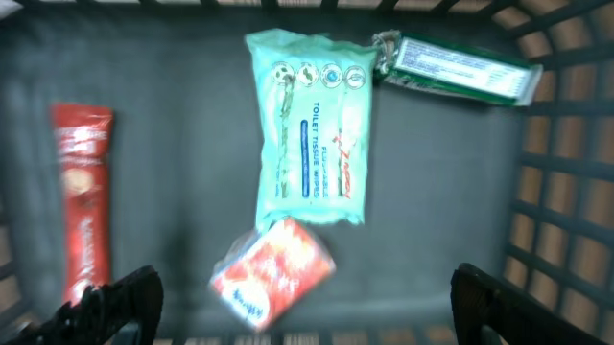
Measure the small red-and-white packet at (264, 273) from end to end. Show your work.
True span: about 7.7 cm
Edge pixels: (228, 304), (312, 234)
Span in the image = sqrt((312 - 228)^2 + (304 - 234)^2) = 109 px
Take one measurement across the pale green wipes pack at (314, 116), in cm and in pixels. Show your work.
True span: about 12.4 cm
Edge pixels: (310, 35), (320, 223)
Span in the image = sqrt((320 - 310)^2 + (223 - 35)^2) = 188 px
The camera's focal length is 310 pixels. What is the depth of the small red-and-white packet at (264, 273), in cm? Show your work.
Depth = focal length * true span / span in the image = 310 * 7.7 / 109 = 21.9 cm
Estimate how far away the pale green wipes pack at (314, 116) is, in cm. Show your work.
Depth = focal length * true span / span in the image = 310 * 12.4 / 188 = 20.4 cm
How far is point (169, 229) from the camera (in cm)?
23.4
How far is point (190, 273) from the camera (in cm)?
24.0
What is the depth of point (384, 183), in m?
0.23
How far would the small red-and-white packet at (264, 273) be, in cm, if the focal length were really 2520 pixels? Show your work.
Depth = focal length * true span / span in the image = 2520 * 7.7 / 109 = 178.0 cm
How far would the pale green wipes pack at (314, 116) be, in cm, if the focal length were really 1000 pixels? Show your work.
Depth = focal length * true span / span in the image = 1000 * 12.4 / 188 = 66.0 cm
